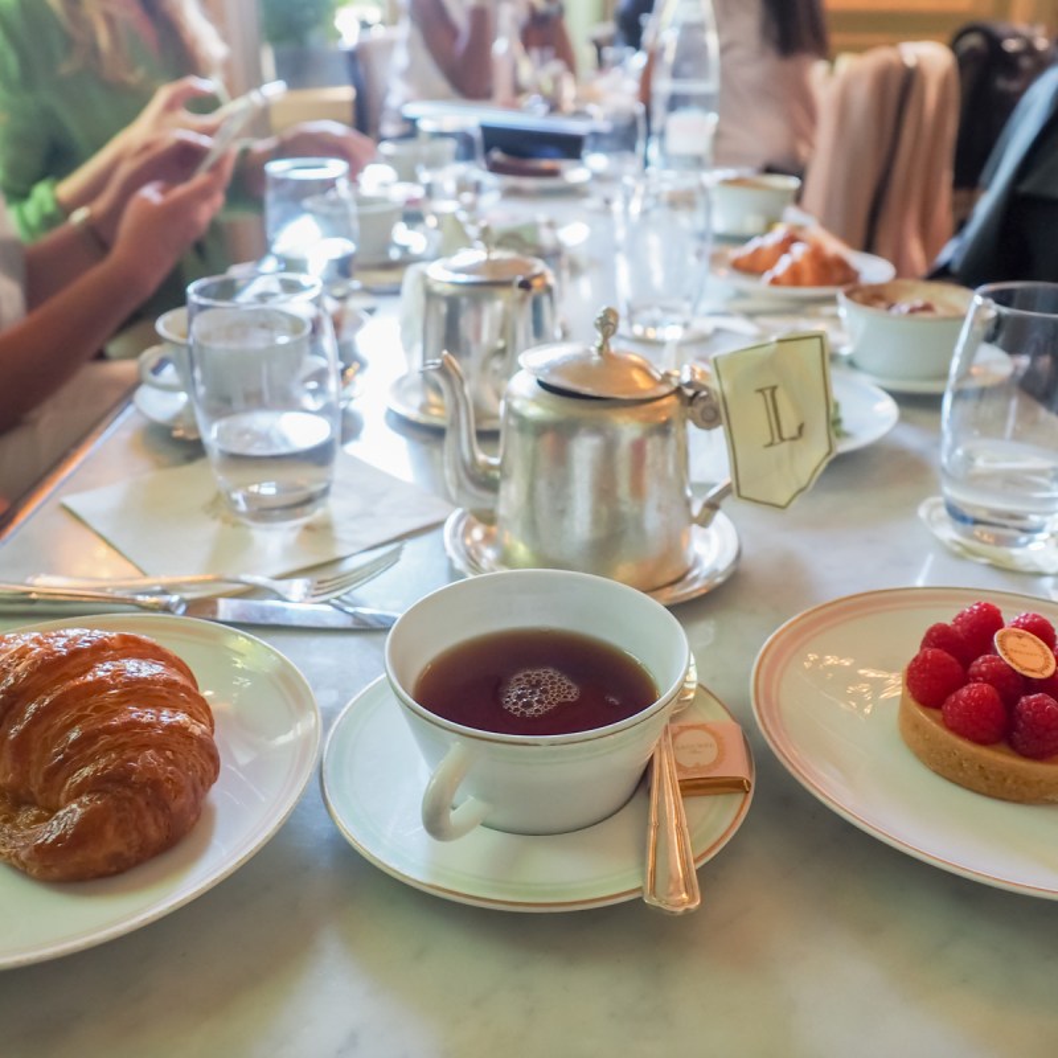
real length of the water glass near [265, 393] = 12 cm
the water glass near [265, 393] real width = 7 cm
width (the teacup near [553, 753]) = 11 cm
the tea saucer near [487, 854] est. width = 13 cm
nearest to cam (the teacup near [553, 753]|the water glass near [265, 393]) = the teacup
the tea saucer near [487, 854] depth estimate = 53 cm
